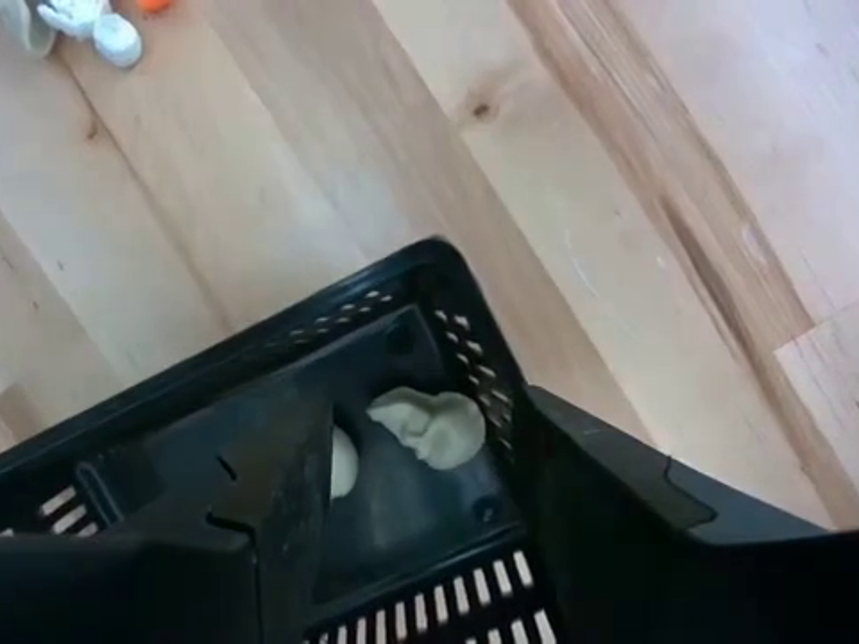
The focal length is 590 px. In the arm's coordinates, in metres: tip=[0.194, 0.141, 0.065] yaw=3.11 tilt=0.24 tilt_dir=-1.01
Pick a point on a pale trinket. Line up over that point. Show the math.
Pale trinket: pixel (430, 430)
Going straight down, the gripper lands at: (447, 349)
Error right in the image ≈ -0.004 m
Error up in the image ≈ -0.022 m
Image right, in the arm's axes = (cos(yaw), sin(yaw)) = (cos(3.11), sin(3.11)) = (-1.000, 0.032)
Image up, in the arm's axes = (-sin(yaw), cos(yaw)) = (-0.032, -1.000)
Move = error right · image right + error up · image up = -0.004 · (-1.000, 0.032) + (-0.022) · (-0.032, -1.000) = (0.005, 0.022) m
Target = tip + move = (0.194, 0.141) + (0.005, 0.022) = (0.199, 0.163) m
Distance to move = √(0.005² + 0.022²) = 0.023 m
Already lined up (within 0.02 m)? 0.023 ≥ 0.02, so no
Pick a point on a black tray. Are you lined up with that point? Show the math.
Black tray: pixel (226, 360)
Going straight down, the gripper lands at: (447, 349)
Error right in the image ≈ -0.048 m
Error up in the image ≈ 0.006 m
Image right, in the arm's axes = (cos(yaw), sin(yaw)) = (cos(3.11), sin(3.11)) = (-1.000, 0.032)
Image up, in the arm's axes = (-sin(yaw), cos(yaw)) = (-0.032, -1.000)
Move = error right · image right + error up · image up = -0.048 · (-1.000, 0.032) + 0.006 · (-0.032, -1.000) = (0.048, -0.008) m
Target = tip + move = (0.194, 0.141) + (0.048, -0.008) = (0.242, 0.133) m
Distance to move = √(0.048² + (-0.008)²) = 0.049 m
Lined up (within 0.02 m)? 0.049 ≥ 0.02, so no
